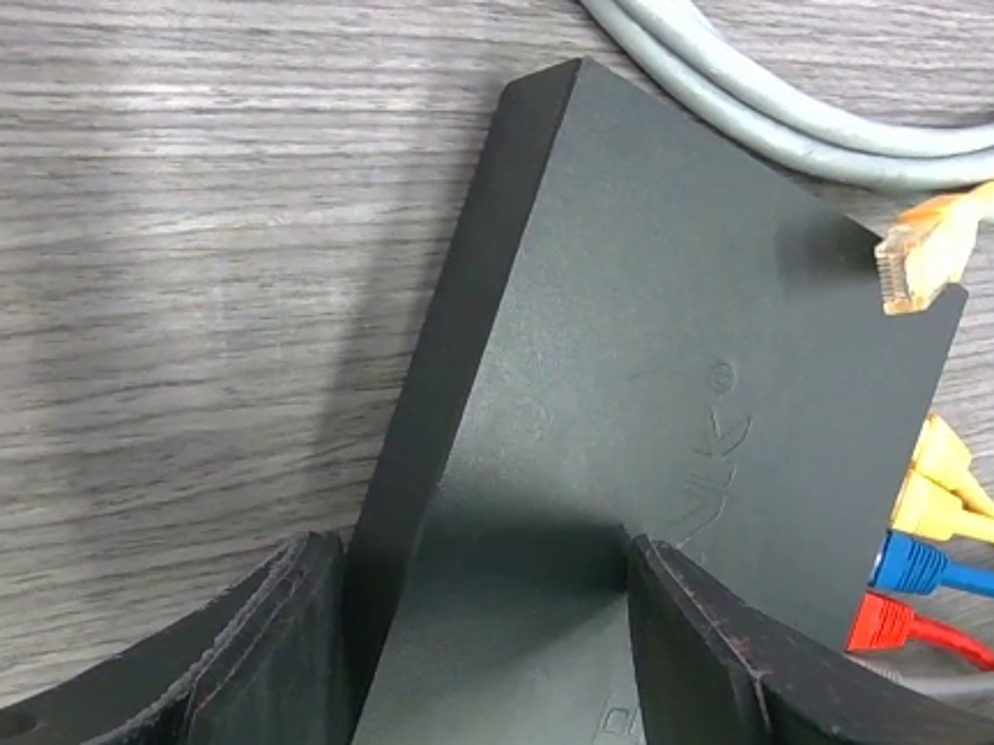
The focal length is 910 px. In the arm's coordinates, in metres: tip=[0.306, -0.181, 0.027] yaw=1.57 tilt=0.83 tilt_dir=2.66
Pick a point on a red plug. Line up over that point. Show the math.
Red plug: pixel (884, 624)
Where the gripper would land: (481, 557)
Error right in the image ≈ 0.100 m
Error up in the image ≈ -0.029 m
Image right, in the arm's axes = (cos(yaw), sin(yaw)) = (cos(1.57), sin(1.57)) = (0.001, 1.000)
Image up, in the arm's axes = (-sin(yaw), cos(yaw)) = (-1.000, 0.001)
Move = error right × image right + error up × image up = 0.100 × (0.001, 1.000) + (-0.029) × (-1.000, 0.001) = (0.029, 0.100) m
New position = tip + move = (0.306, -0.181) + (0.029, 0.100) = (0.335, -0.081) m
Length of the move = √(0.029² + 0.100²) = 0.104 m
Already lined up (within 0.02 m)? 0.104 ≥ 0.02, so no
